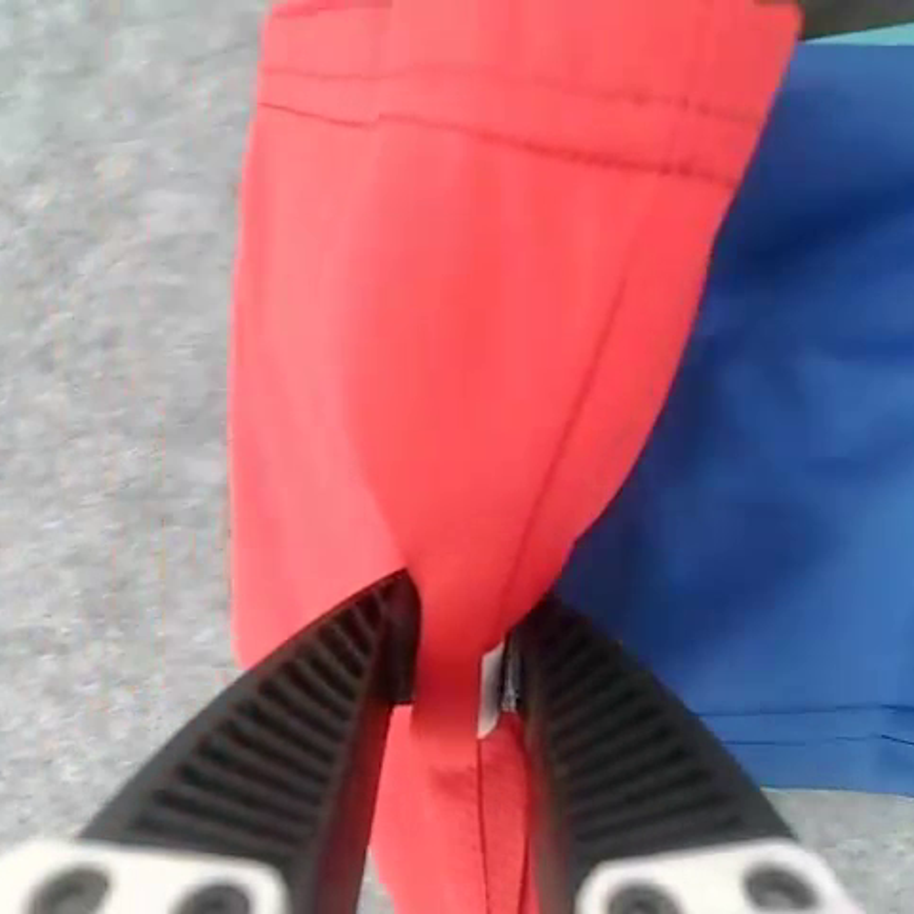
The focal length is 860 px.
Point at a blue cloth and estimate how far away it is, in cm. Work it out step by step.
Position in the image: (850, 551)
Opposite edges: (835, 46), (835, 787)
Apparent size = 787 − 46 = 741 px
True size ≈ 15.3 cm
Distance from the camera = focal length × true size / apparent size = 860 × 15.3 / 741 = 17.8 cm
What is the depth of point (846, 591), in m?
0.184
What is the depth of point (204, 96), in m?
0.218
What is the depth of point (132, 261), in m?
0.227
